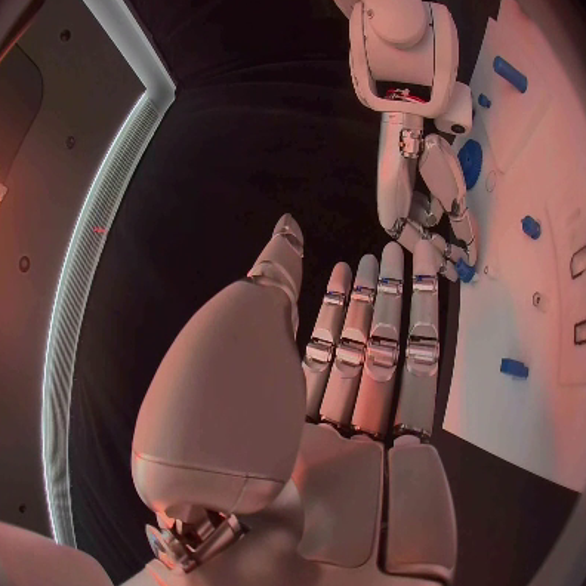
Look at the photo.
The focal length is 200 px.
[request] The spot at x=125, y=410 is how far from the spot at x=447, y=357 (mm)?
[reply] The spot at x=125, y=410 lies at a distance from the spot at x=447, y=357 of about 1002 mm.
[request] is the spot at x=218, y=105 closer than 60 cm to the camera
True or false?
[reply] False
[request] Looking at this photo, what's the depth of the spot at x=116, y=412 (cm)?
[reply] The spot at x=116, y=412 is at a depth of 58.9 cm.
